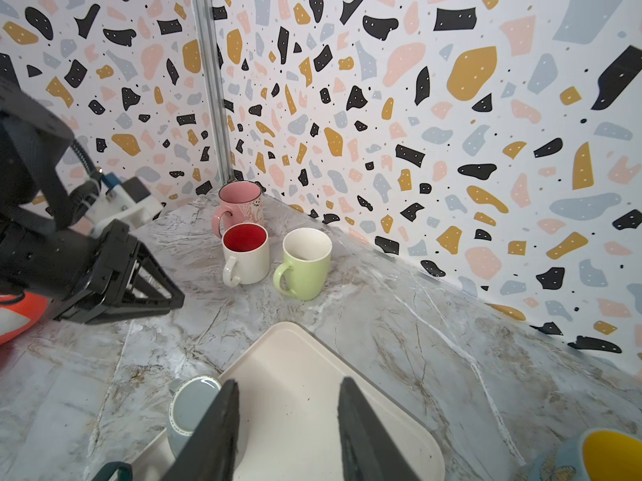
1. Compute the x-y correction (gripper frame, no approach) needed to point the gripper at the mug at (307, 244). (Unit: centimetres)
right: 2.8 cm, down: 13.6 cm
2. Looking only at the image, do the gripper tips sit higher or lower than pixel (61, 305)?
lower
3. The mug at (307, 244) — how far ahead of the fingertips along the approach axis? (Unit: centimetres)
36.5 cm
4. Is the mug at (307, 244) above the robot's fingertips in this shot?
yes
